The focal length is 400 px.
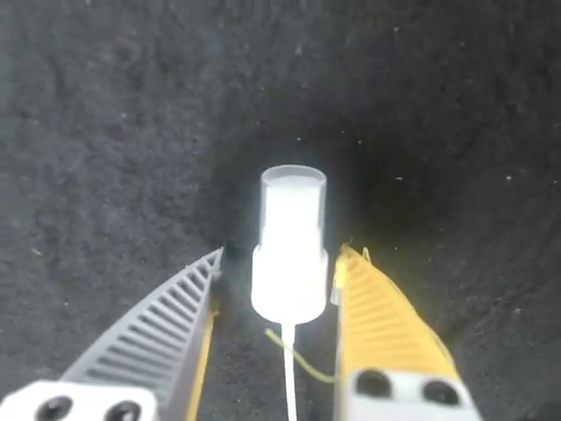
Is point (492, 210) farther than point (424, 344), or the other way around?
point (492, 210)

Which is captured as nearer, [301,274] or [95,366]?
[95,366]

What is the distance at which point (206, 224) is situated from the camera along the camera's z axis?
4.71 inches

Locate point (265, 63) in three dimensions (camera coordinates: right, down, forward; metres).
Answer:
(-0.001, -0.036, 0.100)

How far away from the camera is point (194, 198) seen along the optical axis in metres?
0.115

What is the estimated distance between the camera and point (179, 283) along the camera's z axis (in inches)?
4.25

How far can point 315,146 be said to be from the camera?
11.0cm

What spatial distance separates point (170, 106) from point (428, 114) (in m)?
0.069

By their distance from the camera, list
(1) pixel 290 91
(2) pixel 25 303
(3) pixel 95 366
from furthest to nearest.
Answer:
1. (2) pixel 25 303
2. (1) pixel 290 91
3. (3) pixel 95 366

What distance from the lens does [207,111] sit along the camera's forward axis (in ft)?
0.341

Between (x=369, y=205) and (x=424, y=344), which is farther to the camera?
(x=369, y=205)

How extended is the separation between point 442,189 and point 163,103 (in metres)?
0.083

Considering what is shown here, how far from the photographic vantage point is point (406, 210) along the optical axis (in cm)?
12.2

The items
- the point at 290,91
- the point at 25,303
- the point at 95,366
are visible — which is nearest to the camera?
the point at 95,366

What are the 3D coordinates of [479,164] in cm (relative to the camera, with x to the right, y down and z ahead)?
(6.1, -1.2, 11.6)

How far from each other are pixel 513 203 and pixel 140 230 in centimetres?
11.3

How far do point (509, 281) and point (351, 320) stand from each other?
0.075m

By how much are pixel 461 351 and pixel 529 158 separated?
0.254 feet

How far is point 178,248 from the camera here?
0.403 feet

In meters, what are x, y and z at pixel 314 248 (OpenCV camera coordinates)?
(0.012, 0.011, 0.107)

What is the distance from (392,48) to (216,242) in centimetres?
7.3

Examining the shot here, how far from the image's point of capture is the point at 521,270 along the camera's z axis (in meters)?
0.135

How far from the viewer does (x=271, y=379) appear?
153 mm
